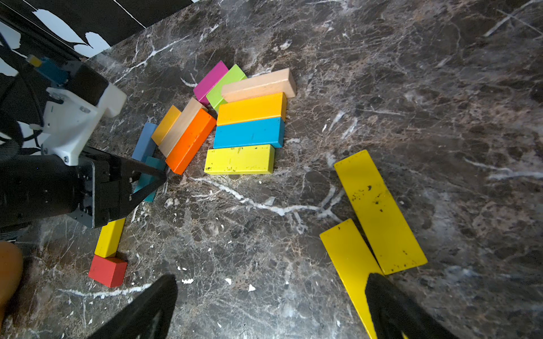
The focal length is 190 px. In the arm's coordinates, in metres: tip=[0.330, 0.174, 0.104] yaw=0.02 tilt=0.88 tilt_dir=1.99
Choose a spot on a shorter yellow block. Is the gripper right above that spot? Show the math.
Shorter yellow block: at (110, 233)
Going straight down, the gripper lands at: (312, 266)
Gap right in the image ≈ -0.296 m
Gap up in the image ≈ 0.028 m
Image right, in the arm's axes = (cos(yaw), sin(yaw)) = (cos(0.02), sin(0.02)) = (1.000, 0.020)
Image up, in the arm's axes = (-sin(yaw), cos(yaw)) = (-0.020, 1.000)
Move = gap right × image right + gap up × image up = -0.296 × (1.000, 0.020) + 0.028 × (-0.020, 1.000) = (-0.297, 0.022) m
Target = tip + move = (0.330, 0.174) + (-0.297, 0.022) = (0.033, 0.196) m
Length of the move = √((-0.297)² + 0.022²) = 0.298 m
Lined up (within 0.02 m)? 0.298 ≥ 0.02, so no
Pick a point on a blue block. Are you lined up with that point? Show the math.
Blue block: at (261, 132)
Going straight down, the gripper lands at: (312, 266)
Gap right in the image ≈ -0.045 m
Gap up in the image ≈ 0.130 m
Image right, in the arm's axes = (cos(yaw), sin(yaw)) = (cos(0.02), sin(0.02)) = (1.000, 0.020)
Image up, in the arm's axes = (-sin(yaw), cos(yaw)) = (-0.020, 1.000)
Move = gap right × image right + gap up × image up = -0.045 × (1.000, 0.020) + 0.130 × (-0.020, 1.000) = (-0.048, 0.129) m
Target = tip + move = (0.330, 0.174) + (-0.048, 0.129) = (0.282, 0.303) m
Length of the move = √((-0.048)² + 0.129²) = 0.138 m
Lined up (within 0.02 m)? 0.138 ≥ 0.02, so no
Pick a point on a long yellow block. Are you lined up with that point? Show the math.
Long yellow block: at (398, 252)
Going straight down, the gripper lands at: (312, 266)
Gap right in the image ≈ 0.068 m
Gap up in the image ≈ 0.014 m
Image right, in the arm's axes = (cos(yaw), sin(yaw)) = (cos(0.02), sin(0.02)) = (1.000, 0.020)
Image up, in the arm's axes = (-sin(yaw), cos(yaw)) = (-0.020, 1.000)
Move = gap right × image right + gap up × image up = 0.068 × (1.000, 0.020) + 0.014 × (-0.020, 1.000) = (0.068, 0.015) m
Target = tip + move = (0.330, 0.174) + (0.068, 0.015) = (0.398, 0.189) m
Length of the move = √(0.068² + 0.015²) = 0.070 m
Lined up (within 0.02 m)? 0.070 ≥ 0.02, so no
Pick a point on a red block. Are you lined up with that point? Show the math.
Red block: at (108, 269)
Going straight down, the gripper lands at: (312, 266)
Gap right in the image ≈ -0.280 m
Gap up in the image ≈ -0.016 m
Image right, in the arm's axes = (cos(yaw), sin(yaw)) = (cos(0.02), sin(0.02)) = (1.000, 0.020)
Image up, in the arm's axes = (-sin(yaw), cos(yaw)) = (-0.020, 1.000)
Move = gap right × image right + gap up × image up = -0.280 × (1.000, 0.020) + (-0.016) × (-0.020, 1.000) = (-0.280, -0.022) m
Target = tip + move = (0.330, 0.174) + (-0.280, -0.022) = (0.050, 0.152) m
Length of the move = √((-0.280)² + (-0.022)²) = 0.281 m
Lined up (within 0.02 m)? 0.281 ≥ 0.02, so no
